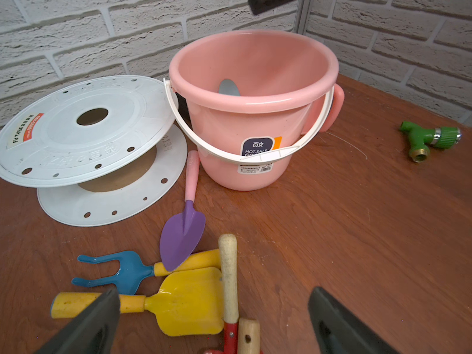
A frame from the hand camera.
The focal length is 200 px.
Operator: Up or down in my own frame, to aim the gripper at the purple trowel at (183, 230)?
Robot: In the gripper's own frame, pointing straight at the purple trowel at (183, 230) requires the gripper to move down.
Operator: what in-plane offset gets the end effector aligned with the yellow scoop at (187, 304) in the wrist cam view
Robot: Needs 3.4 centimeters to the left and 14.7 centimeters down to point at the yellow scoop at (187, 304).
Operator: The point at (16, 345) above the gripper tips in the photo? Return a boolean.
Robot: False.
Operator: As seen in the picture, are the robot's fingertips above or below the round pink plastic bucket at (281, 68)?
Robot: In the picture, the robot's fingertips are below the round pink plastic bucket at (281, 68).
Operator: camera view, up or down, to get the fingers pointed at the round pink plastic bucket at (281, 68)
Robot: It has to go up to point at the round pink plastic bucket at (281, 68).
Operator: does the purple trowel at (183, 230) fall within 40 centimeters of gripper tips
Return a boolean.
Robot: true
